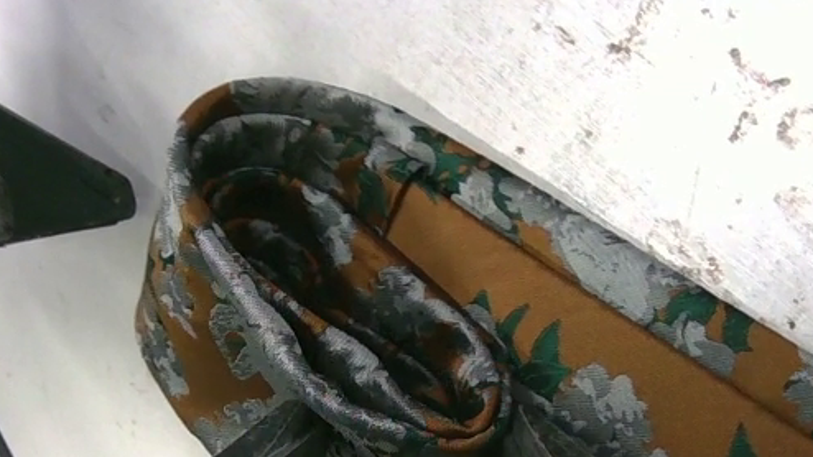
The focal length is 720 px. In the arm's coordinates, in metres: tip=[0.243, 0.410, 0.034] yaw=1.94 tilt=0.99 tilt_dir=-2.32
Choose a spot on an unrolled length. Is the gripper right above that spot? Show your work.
Unrolled length: at (716, 431)
Where the gripper would land: (406, 418)
Offset right in the picture ~ 0.059 m
Offset up in the picture ~ 0.000 m
Picture right, in the arm's axes = (cos(yaw), sin(yaw)) = (cos(1.94), sin(1.94)) = (-0.361, 0.933)
Picture up, in the arm's axes = (-sin(yaw), cos(yaw)) = (-0.933, -0.361)
Move = offset right * picture right + offset up * picture up = 0.059 * (-0.361, 0.933) + 0.000 * (-0.933, -0.361) = (-0.021, 0.055) m
Target = tip + move = (0.243, 0.410) + (-0.021, 0.055) = (0.222, 0.465) m
Distance to move = sqrt((-0.021)**2 + 0.055**2) = 0.059 m
Lined up (within 0.02 m)? 0.059 >= 0.02, so no
